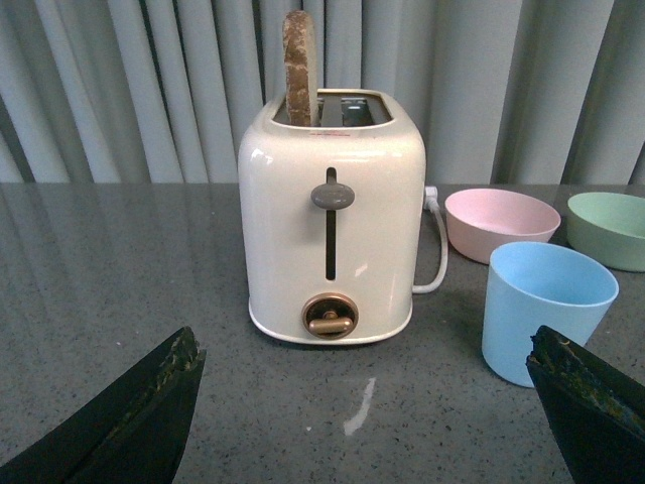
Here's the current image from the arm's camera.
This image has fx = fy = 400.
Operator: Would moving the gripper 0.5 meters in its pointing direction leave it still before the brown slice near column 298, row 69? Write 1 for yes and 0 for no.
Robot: 0
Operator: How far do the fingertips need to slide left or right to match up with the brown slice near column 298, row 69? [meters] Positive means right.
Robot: -0.025
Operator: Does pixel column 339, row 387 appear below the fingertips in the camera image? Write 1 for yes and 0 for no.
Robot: 1
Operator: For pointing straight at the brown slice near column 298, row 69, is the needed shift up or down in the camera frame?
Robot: up
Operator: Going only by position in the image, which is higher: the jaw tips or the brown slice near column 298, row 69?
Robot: the brown slice near column 298, row 69
